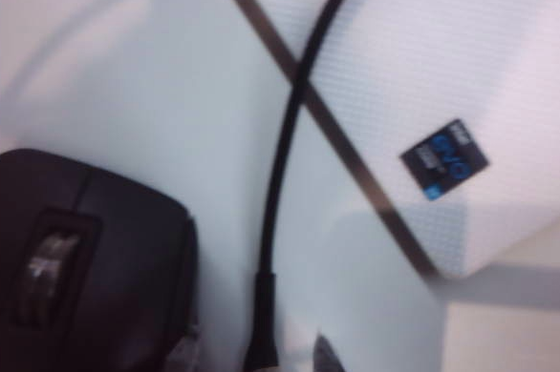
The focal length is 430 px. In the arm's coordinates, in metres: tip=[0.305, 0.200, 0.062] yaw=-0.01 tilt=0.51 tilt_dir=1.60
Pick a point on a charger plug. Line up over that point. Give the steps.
Charger plug: pixel (260, 348)
Going straight down, the gripper lands at: (265, 308)
Gap right in the picture ≈ -0.001 m
Gap up in the picture ≈ -0.010 m
Picture right, in the arm's axes = (cos(yaw), sin(yaw)) = (cos(-0.01), sin(-0.01)) = (1.000, -0.010)
Picture up, in the arm's axes = (-sin(yaw), cos(yaw)) = (0.010, 1.000)
Move = gap right · picture right + gap up · picture up = -0.001 · (1.000, -0.010) + (-0.010) · (0.010, 1.000) = (-0.001, -0.010) m
Target = tip + move = (0.305, 0.200) + (-0.001, -0.010) = (0.304, 0.190) m
Length of the move = √((-0.001)² + (-0.010)²) = 0.010 m
Already lined up (within 0.02 m)? 0.010 < 0.02, so yes
